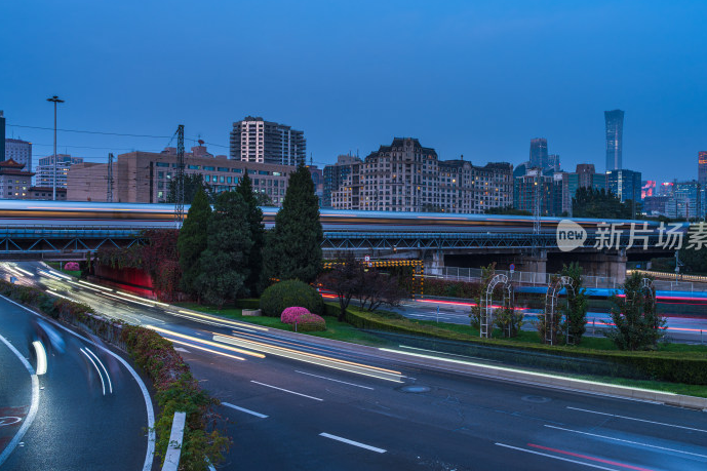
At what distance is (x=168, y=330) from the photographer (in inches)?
1407

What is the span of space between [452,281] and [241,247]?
23.2 m

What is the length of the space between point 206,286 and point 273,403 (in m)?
27.7

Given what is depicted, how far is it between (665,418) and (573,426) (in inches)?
132

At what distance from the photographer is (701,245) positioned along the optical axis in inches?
2991

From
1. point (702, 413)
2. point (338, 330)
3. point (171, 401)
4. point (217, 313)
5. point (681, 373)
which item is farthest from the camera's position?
point (217, 313)

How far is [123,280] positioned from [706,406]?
59448 mm

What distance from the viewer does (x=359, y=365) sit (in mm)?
24817

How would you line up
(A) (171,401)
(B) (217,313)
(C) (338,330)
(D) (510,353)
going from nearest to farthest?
(A) (171,401) → (D) (510,353) → (C) (338,330) → (B) (217,313)

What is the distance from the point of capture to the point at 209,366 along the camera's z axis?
986 inches

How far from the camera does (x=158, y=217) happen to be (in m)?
59.6

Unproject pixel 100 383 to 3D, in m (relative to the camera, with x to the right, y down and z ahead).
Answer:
(-9.32, 5.45, 20.50)

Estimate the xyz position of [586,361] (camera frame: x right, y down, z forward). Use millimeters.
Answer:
(9858, 5348, 22791)

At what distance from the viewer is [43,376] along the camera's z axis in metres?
22.3

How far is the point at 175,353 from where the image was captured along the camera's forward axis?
2000 cm

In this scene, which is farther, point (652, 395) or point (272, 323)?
point (272, 323)

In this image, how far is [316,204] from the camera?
46366 mm

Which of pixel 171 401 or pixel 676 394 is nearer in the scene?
pixel 171 401

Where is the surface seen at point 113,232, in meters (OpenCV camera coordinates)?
(-22.01, -0.27, 51.03)

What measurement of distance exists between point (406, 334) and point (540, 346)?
317 inches

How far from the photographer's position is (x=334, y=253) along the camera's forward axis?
69.8 metres

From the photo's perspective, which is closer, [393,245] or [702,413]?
[702,413]

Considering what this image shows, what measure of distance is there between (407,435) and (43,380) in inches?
587
